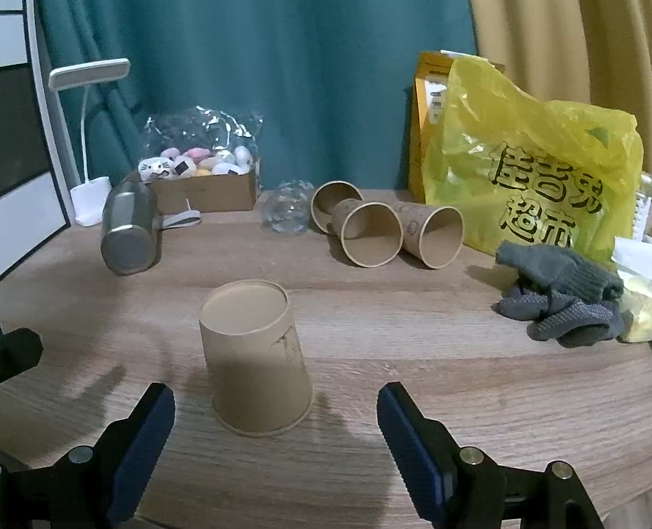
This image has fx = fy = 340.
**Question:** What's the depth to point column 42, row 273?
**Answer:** Seen from the camera, point column 42, row 273 lies at a depth of 38.2 centimeters.

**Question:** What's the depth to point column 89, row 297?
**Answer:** Seen from the camera, point column 89, row 297 lies at a depth of 32.8 centimeters.

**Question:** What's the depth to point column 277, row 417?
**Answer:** Seen from the camera, point column 277, row 417 lies at a depth of 19.2 centimeters.

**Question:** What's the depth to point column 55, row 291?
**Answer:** Seen from the camera, point column 55, row 291 lies at a depth of 33.7 centimeters.

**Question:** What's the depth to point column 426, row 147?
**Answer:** Seen from the camera, point column 426, row 147 lies at a depth of 49.8 centimeters.

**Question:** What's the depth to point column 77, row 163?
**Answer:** Seen from the camera, point column 77, row 163 lies at a depth of 55.2 centimeters.

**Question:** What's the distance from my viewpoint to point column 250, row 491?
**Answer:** From where the picture was taken, point column 250, row 491 is about 15.8 centimeters away.

